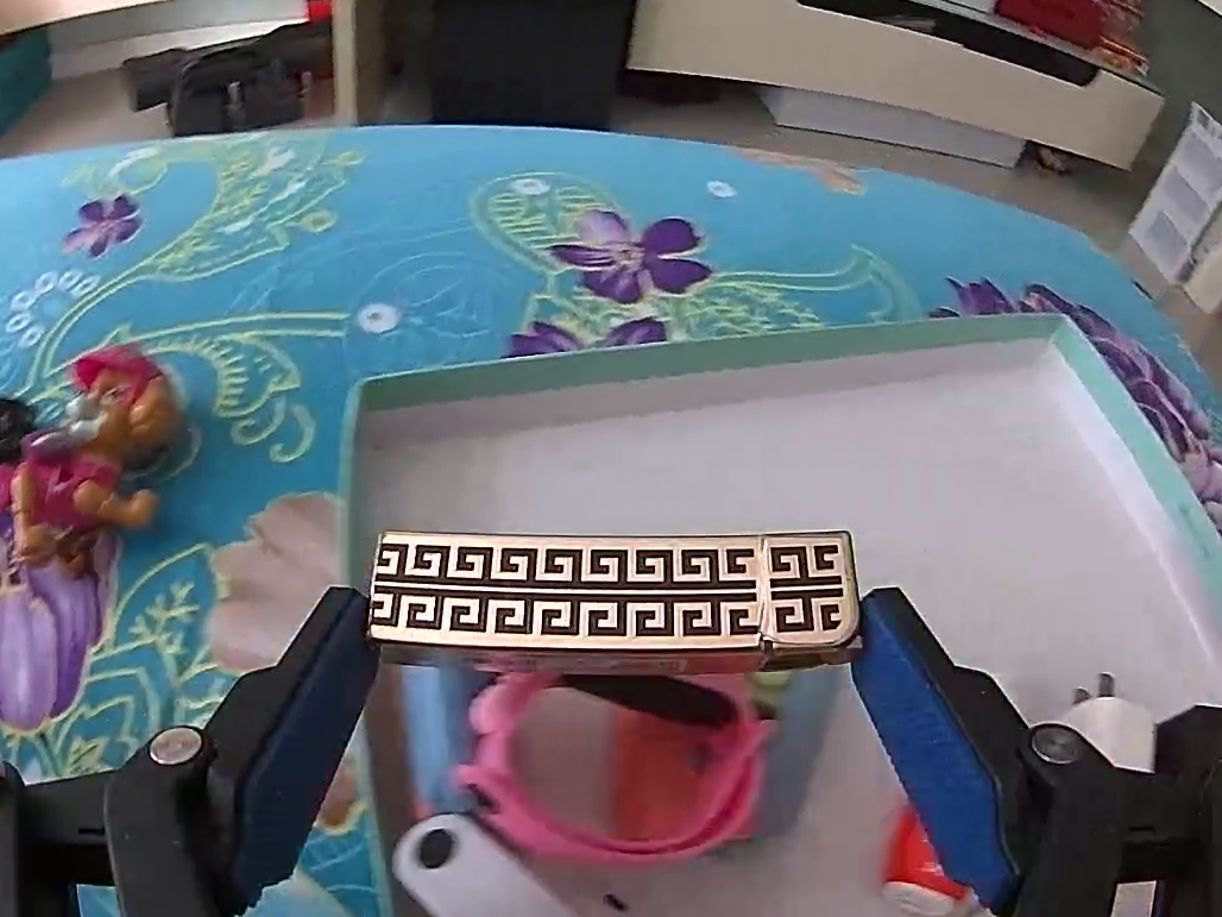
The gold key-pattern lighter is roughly 0.9 inches across.
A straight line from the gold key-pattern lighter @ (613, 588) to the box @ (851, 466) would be 6.1 inches long.
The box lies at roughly 9.6 inches from the camera.
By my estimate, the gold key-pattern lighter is 4.4 inches from the camera.
